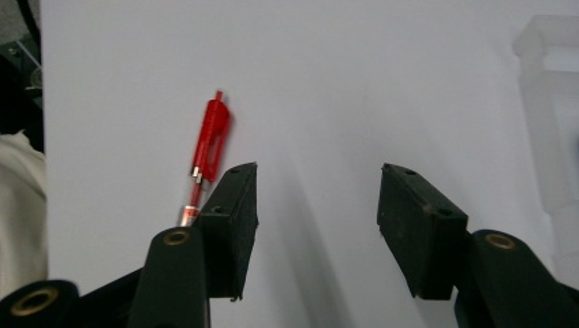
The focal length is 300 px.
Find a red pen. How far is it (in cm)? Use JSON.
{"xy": [217, 118], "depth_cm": 17.4}
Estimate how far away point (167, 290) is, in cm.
5.4
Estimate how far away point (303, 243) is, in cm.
15.2
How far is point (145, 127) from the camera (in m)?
0.186
